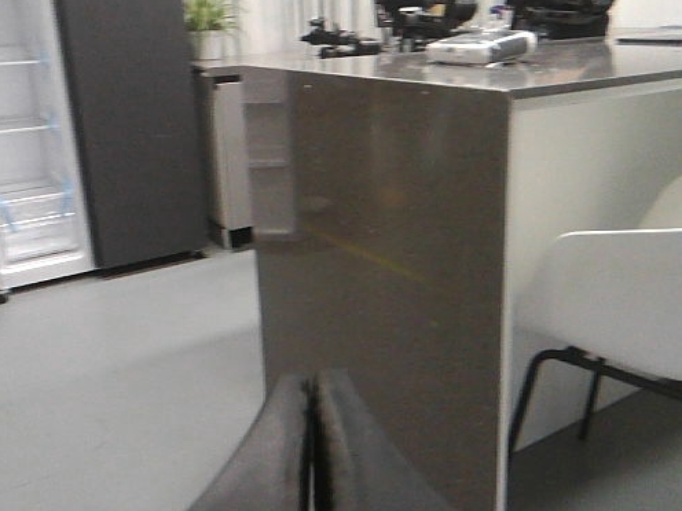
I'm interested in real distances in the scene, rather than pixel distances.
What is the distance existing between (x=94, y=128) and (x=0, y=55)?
2.088 feet

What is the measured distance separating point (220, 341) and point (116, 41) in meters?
1.24

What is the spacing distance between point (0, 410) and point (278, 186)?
1062 mm

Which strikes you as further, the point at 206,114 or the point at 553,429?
the point at 206,114

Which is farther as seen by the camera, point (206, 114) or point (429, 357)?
point (206, 114)

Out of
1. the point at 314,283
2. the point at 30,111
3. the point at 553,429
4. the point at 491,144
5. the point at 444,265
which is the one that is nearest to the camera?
the point at 491,144

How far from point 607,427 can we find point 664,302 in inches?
32.30

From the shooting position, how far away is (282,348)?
5.411 feet

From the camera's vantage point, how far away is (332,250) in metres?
1.36

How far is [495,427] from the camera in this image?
3.573ft

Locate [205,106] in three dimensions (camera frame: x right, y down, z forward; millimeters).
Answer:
(-594, -655, 2938)

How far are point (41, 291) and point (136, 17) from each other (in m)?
1.15

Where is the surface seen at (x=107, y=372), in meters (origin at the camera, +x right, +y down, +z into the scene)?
(-0.708, 0.358, 2.057)

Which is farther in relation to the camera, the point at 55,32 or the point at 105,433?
the point at 55,32

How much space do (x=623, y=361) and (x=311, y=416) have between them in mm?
1163

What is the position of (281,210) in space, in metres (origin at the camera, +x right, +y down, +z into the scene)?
(-0.133, -0.099, 1.501)

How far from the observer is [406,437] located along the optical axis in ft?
4.25

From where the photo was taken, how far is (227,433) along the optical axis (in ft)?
5.74

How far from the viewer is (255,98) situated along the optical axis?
148.2 cm

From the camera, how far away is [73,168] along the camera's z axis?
266.9 centimetres

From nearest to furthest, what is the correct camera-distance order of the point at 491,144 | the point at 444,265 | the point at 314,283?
1. the point at 491,144
2. the point at 444,265
3. the point at 314,283

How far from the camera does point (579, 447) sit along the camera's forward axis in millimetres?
1685

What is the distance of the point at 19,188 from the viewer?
2.96 meters
